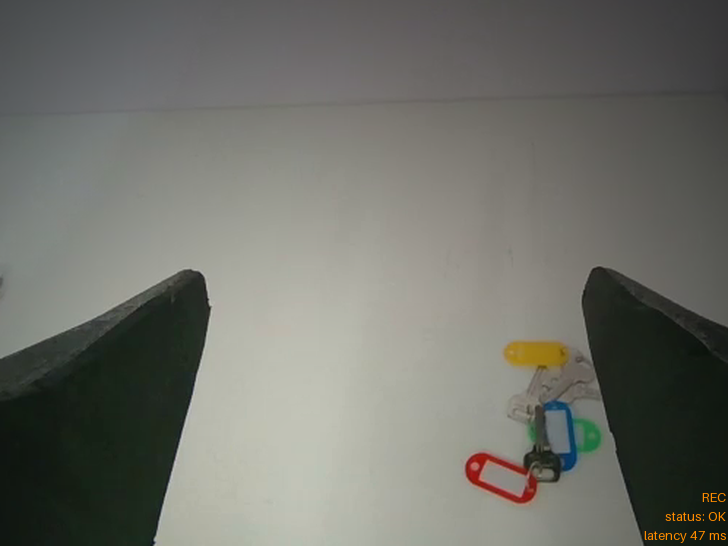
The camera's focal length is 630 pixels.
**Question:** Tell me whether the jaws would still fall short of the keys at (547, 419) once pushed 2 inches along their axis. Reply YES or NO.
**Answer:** YES

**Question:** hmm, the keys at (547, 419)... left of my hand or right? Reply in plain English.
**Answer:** Right, as far as I can tell.

